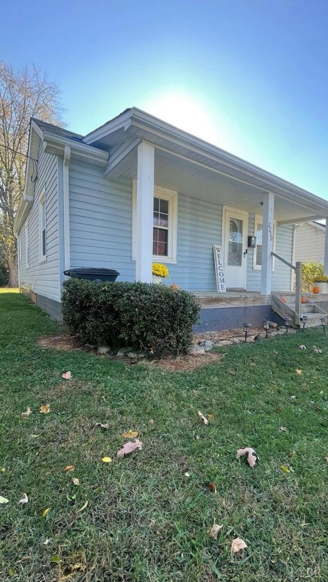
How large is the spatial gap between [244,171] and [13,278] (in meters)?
20.8

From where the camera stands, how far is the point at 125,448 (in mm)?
1632

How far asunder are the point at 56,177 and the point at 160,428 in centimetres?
478

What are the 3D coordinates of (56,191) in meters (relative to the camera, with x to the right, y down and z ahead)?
(-1.99, -1.84, 4.94)

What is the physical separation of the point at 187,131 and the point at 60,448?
4.34 metres

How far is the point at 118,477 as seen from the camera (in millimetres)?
1408

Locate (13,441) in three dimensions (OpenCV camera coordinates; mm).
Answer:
(-935, 931, 1654)

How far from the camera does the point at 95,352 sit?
11.7 feet

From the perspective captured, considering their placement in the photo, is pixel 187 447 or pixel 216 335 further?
pixel 216 335

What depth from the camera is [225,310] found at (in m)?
5.08

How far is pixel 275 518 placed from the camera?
3.96ft

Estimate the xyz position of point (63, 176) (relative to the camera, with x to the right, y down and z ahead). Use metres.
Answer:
(-1.77, -2.02, 4.71)

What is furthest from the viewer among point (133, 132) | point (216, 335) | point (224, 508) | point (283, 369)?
point (216, 335)

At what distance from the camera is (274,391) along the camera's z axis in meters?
2.57

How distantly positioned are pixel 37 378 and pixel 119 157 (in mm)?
3754

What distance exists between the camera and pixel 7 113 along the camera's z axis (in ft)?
57.5

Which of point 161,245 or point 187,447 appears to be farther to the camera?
point 161,245

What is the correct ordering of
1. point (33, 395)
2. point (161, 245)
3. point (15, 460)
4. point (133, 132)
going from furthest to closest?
point (161, 245), point (133, 132), point (33, 395), point (15, 460)

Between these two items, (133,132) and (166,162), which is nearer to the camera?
(133,132)

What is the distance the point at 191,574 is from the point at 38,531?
0.63m

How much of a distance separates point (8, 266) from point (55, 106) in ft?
40.0

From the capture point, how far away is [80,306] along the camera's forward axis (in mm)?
3693

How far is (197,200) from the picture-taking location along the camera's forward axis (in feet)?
22.8
